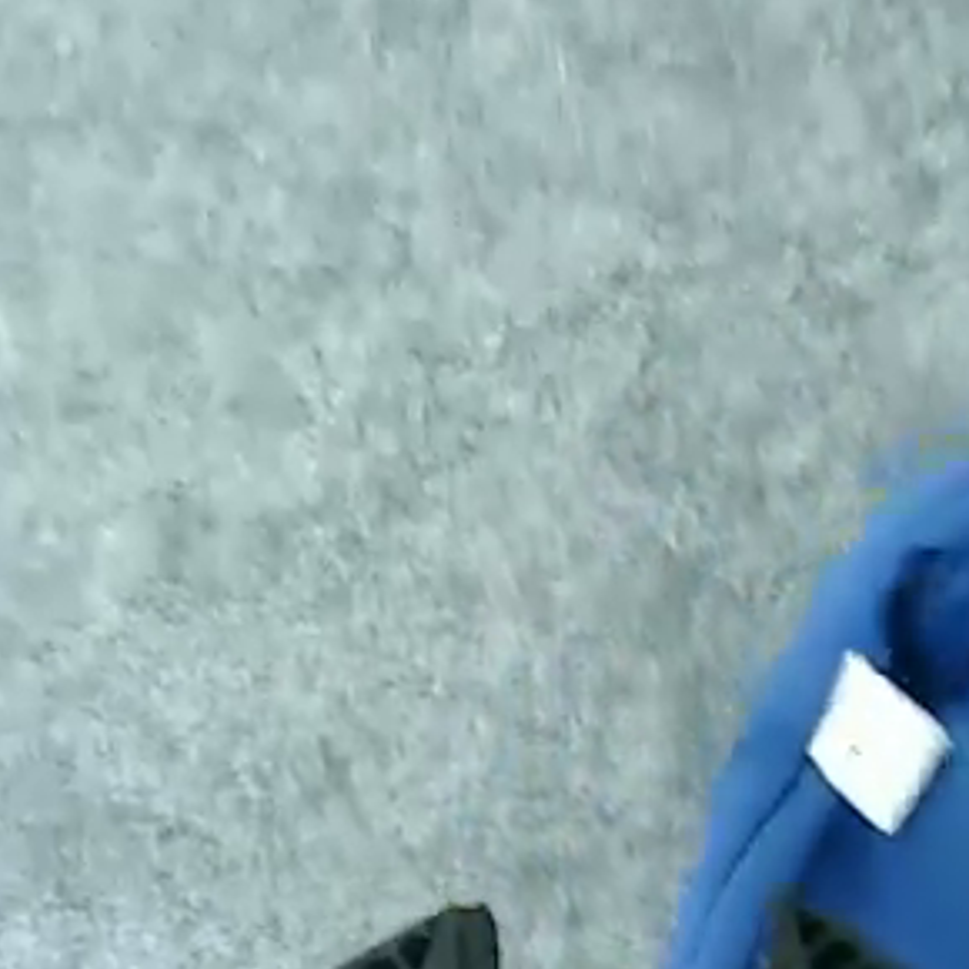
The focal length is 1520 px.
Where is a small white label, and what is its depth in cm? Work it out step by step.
Position in the image: (873, 743)
Opposite edges: (827, 707), (923, 789)
Span in the image = √((923 − 827)² + (789 − 707)²) = 126 px
Actual span ≈ 1.2 cm
Distance from the camera = focal length × actual span ÷ span in the image = 1520 × 1.2 ÷ 126 = 14.5 cm
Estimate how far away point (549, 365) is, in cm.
20.2
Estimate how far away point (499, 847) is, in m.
0.195
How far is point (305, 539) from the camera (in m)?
0.205
